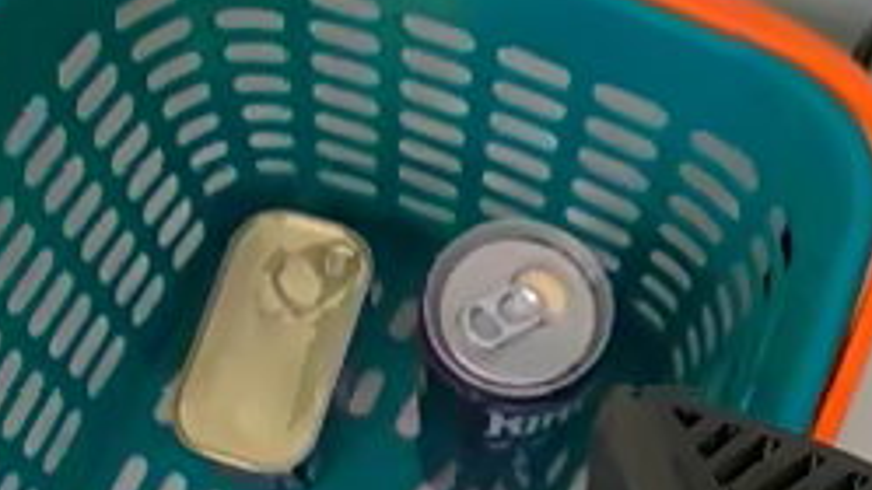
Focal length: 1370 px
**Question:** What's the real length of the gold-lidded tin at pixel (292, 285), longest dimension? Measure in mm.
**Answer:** Somewhere around 102 mm.

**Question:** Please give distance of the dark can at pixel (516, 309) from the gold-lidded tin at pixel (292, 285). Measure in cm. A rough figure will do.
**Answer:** It's about 14 cm.

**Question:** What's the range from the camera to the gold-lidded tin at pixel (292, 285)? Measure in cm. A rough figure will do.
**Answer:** Depth: 52 cm.

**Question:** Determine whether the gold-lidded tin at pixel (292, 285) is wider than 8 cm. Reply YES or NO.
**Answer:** NO

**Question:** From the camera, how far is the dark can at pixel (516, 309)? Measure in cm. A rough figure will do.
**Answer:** I'd estimate 40 cm.

